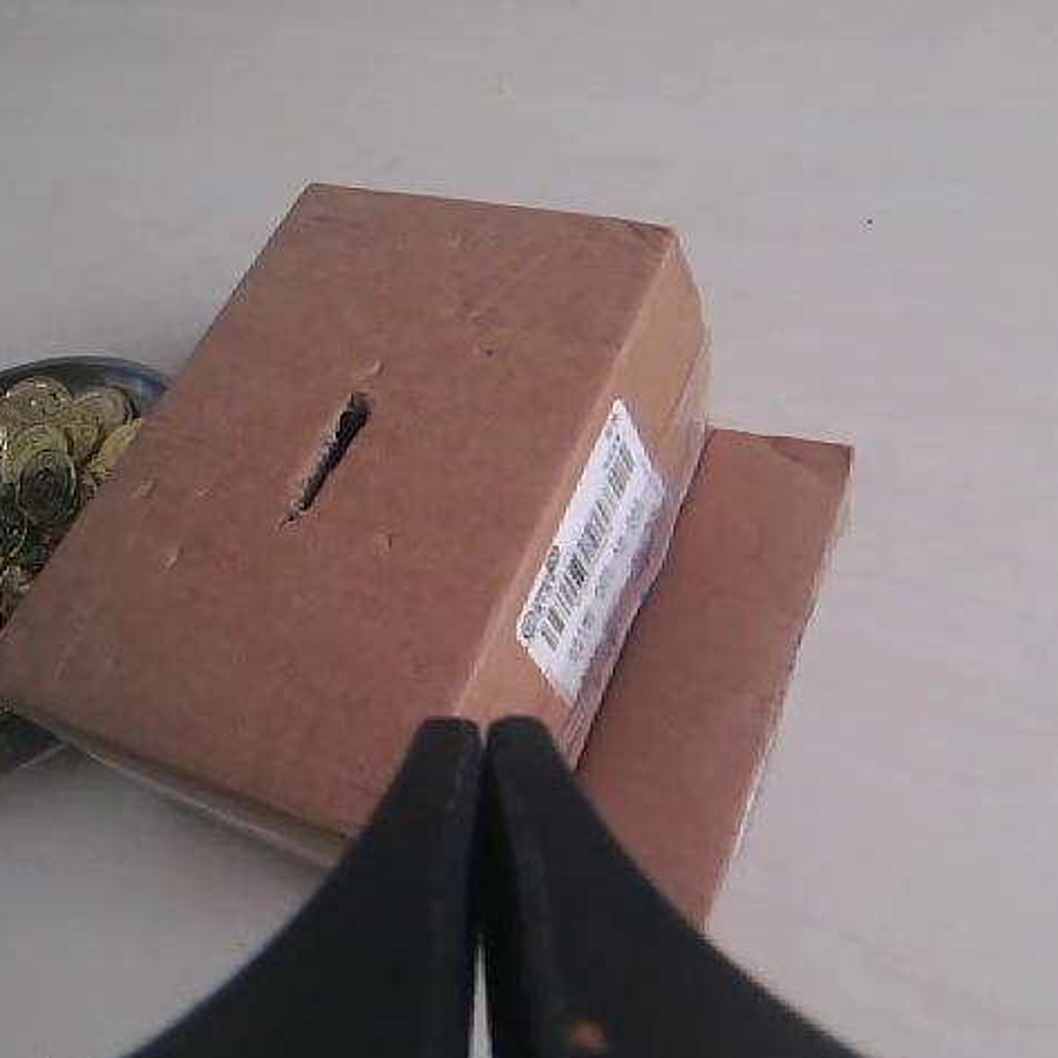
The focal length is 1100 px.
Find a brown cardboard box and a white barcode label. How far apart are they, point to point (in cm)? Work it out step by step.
Brown cardboard box: pixel (343, 531), depth ≈ 29.0 cm
White barcode label: pixel (602, 535), depth ≈ 30.5 cm
Gap in the image plane ≈ 7.0 cm
Depth gap = 30.5 − 29.0 = 1.5 cm
Straight-line distance = √(gap in the image plane² + depth gap²) = √(7.0² + 1.5²) = 7.2 cm
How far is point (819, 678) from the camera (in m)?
0.347
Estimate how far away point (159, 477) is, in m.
0.317
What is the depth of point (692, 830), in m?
0.328
